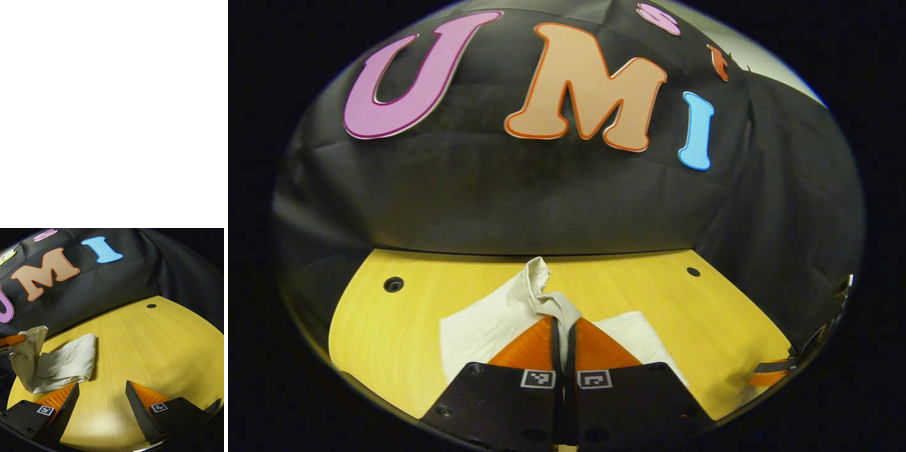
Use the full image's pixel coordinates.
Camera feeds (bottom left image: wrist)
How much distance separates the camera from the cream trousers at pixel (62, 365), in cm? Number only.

33.3

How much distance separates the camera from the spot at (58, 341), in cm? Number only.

56.4

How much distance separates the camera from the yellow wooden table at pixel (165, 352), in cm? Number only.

25.8

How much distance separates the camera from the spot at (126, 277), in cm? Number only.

47.2

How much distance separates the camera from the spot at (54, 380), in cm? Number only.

29.6

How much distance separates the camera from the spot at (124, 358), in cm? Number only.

30.0

